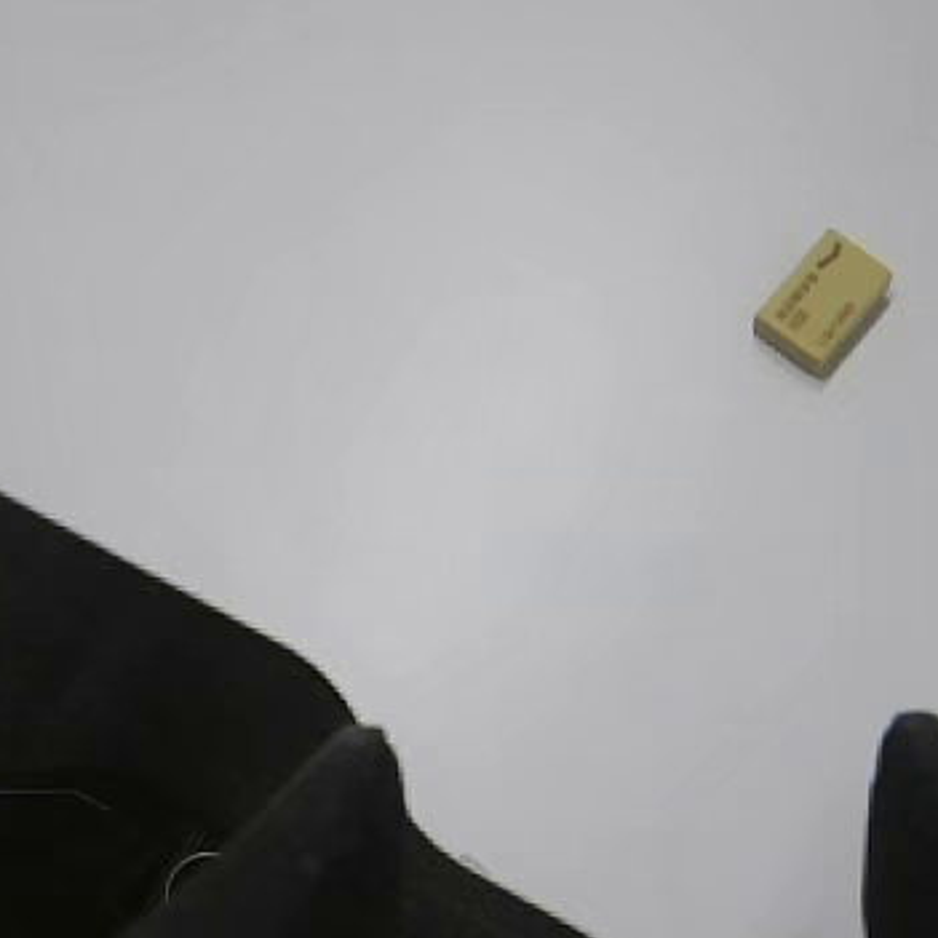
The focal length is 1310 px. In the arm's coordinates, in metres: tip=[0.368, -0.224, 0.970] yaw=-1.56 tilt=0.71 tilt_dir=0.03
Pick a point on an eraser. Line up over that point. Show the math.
Eraser: pixel (827, 305)
Spot straight below the gripper: (645, 886)
Gap right in the picture ≈ 0.048 m
Gap up in the picture ≈ 0.140 m
Picture right, in the arm's axes = (cos(yaw), sin(yaw)) = (cos(-1.56), sin(-1.56)) = (0.011, -1.000)
Picture up, in the arm's axes = (-sin(yaw), cos(yaw)) = (1.000, 0.011)
Move = gap right × picture right + gap up × picture up = 0.048 × (0.011, -1.000) + 0.140 × (1.000, 0.011) = (0.141, -0.046) m
Target = tip + move = (0.368, -0.224) + (0.141, -0.046) = (0.509, -0.270) m
Length of the move = √(0.141² + (-0.046)²) = 0.148 m
Lined up before moving (within 0.02 m)? 0.148 ≥ 0.02, so no
